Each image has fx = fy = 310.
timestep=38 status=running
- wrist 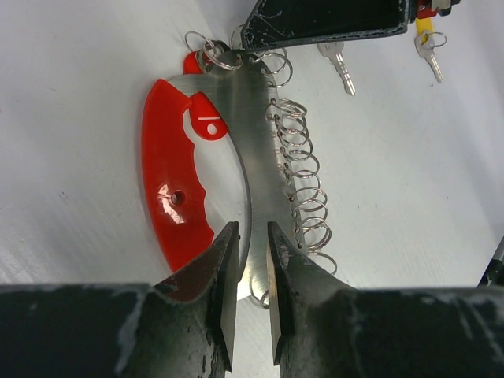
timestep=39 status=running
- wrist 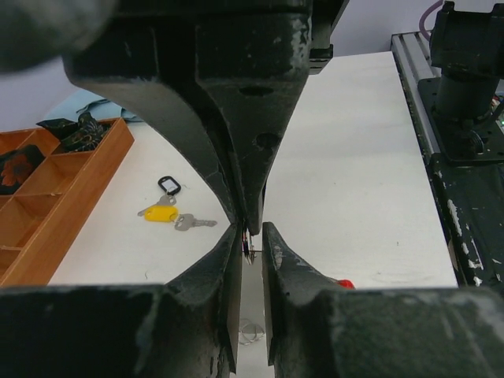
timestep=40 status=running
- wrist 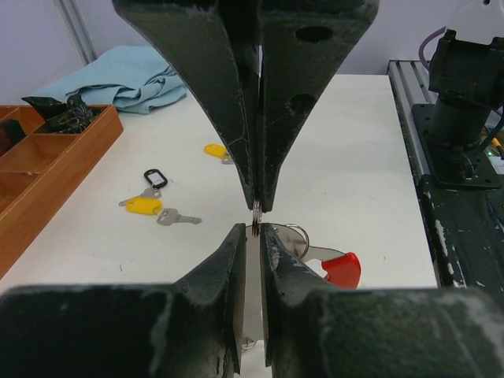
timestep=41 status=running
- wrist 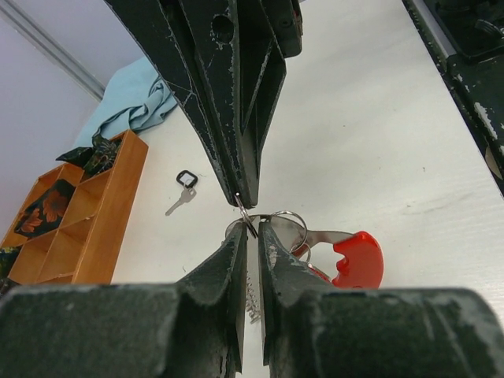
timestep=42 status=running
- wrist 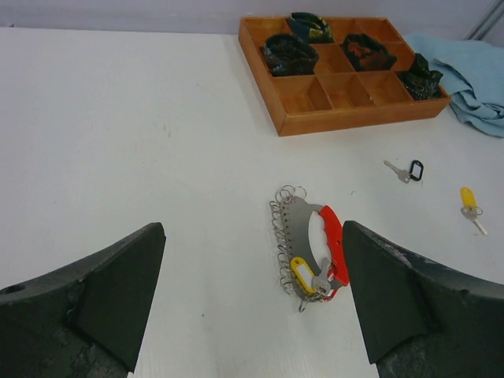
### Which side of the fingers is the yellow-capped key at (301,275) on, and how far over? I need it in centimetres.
Right: 5.9 centimeters

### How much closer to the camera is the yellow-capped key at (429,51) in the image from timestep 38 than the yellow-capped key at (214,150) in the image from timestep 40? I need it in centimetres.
16.6 centimeters

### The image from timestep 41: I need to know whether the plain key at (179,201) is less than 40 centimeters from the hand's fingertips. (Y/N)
Y

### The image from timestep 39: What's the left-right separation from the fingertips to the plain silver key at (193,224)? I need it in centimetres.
Left: 7.4 centimeters

